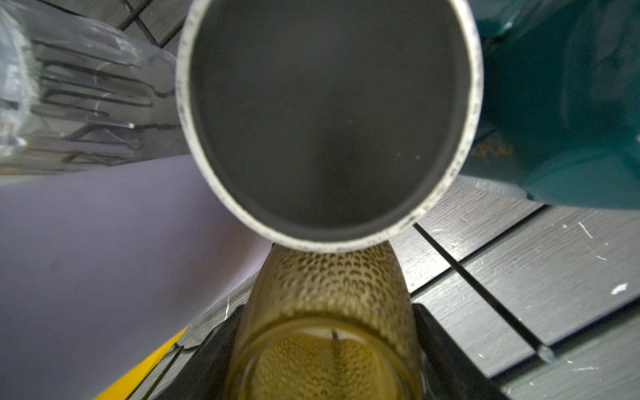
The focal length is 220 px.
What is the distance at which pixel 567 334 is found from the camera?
0.192 metres

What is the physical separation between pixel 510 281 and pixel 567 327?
2.50 inches

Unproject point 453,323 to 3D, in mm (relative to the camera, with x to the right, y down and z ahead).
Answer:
(110, 110, 197)

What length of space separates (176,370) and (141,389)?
0.250 m

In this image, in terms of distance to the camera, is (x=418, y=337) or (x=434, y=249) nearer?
(x=418, y=337)

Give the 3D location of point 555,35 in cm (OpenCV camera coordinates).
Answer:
(5.5, -3.5, 5.3)

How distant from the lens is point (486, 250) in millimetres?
185

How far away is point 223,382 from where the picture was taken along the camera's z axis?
0.226ft

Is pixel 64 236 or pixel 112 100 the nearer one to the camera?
pixel 64 236

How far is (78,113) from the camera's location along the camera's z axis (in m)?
0.092

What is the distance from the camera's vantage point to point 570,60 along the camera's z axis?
5.1 cm

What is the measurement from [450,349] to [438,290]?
148 millimetres

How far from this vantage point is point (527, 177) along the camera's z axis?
7.4 cm

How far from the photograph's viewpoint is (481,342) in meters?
0.198

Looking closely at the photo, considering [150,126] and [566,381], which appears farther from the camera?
[566,381]

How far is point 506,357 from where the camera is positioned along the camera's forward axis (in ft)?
0.652

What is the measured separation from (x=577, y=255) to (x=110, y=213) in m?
0.298
